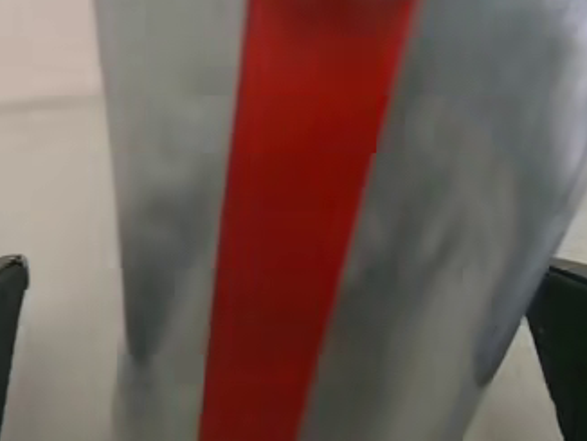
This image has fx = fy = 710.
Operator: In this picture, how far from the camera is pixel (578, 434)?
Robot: 87 millimeters
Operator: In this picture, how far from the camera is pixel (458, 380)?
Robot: 68 millimeters
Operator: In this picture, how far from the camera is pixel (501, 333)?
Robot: 68 millimeters
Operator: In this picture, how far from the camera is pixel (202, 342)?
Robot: 63 millimeters
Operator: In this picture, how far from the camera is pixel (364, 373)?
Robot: 63 millimeters
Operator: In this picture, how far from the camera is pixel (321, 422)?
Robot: 65 millimeters
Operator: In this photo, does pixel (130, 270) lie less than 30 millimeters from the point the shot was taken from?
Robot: No
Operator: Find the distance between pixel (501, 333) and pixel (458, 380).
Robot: 6 millimeters
